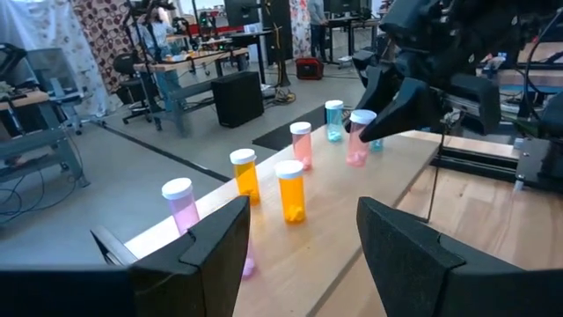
Suppose the picture is rotated 270 degrees clockwise. Is the white cap located at (177, 188) then in the top or bottom half?
bottom

In the camera view, which side of the pink bottle located at (362, 117), right or left, faces toward the gripper?
left

Would a person facing the camera see the pink bottle located at (362, 117) to the left of the white cap located at (177, 188)?
yes

Suppose the gripper picks items starting from the bottom of the frame and working up. Which of the pink bottle located at (362, 117) or the white cap located at (177, 188) does it pick first?
the white cap

